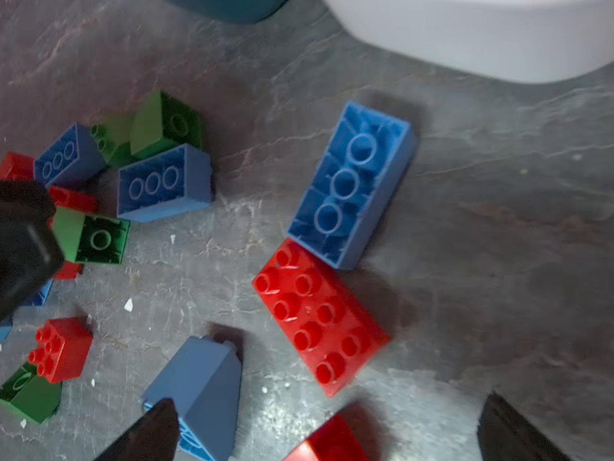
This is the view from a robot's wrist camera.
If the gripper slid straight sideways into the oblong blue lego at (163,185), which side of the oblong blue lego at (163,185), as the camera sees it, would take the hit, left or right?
Right.

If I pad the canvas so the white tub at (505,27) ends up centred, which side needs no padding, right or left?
Left.

